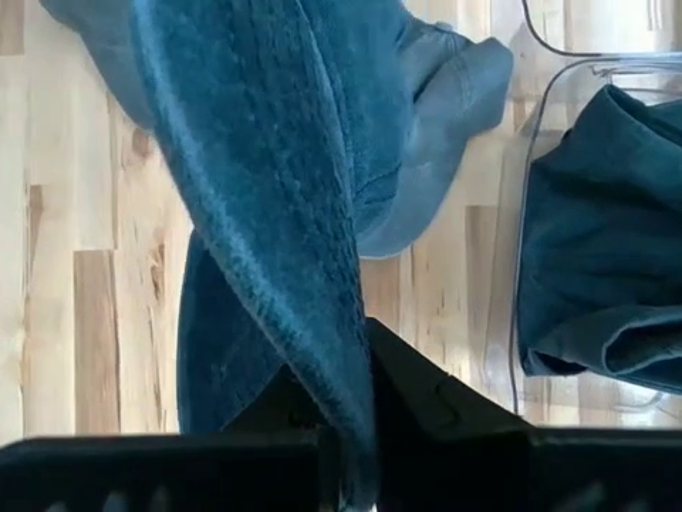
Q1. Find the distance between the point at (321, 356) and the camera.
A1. 7.2 centimetres.

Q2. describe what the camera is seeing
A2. A dark gripper holds up a blue fabric item over a wooden surface, with more blue fabric beneath it and some in a clear container on the right.

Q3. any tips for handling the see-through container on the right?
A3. Grip the rim gently, keep it level

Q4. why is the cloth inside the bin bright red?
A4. It isn't red, it's a dark teal-blue.

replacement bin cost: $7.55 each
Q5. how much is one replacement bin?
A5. $7.55

